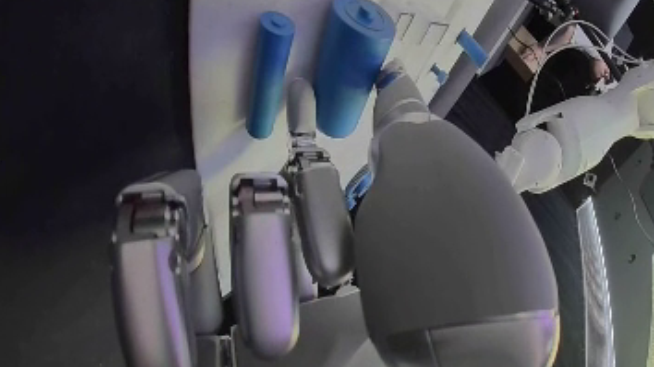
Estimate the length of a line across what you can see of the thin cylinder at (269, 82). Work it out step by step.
Actual span ≈ 5.0 cm
Edges: (263, 138), (277, 13)
Span in pixels = sqrt((277 - 263)^2 + (138 - 13)^2) = 126 px
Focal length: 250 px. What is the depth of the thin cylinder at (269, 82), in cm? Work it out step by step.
Distance = focal length * actual span / span in pixels = 250 * 5.0 / 126 = 9.9 cm
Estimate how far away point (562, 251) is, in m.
1.681
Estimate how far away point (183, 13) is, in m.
0.069
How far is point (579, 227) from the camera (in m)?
2.151
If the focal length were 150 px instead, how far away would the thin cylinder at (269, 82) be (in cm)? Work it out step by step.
Distance = focal length * actual span / span in pixels = 150 * 5.0 / 126 = 6.0 cm
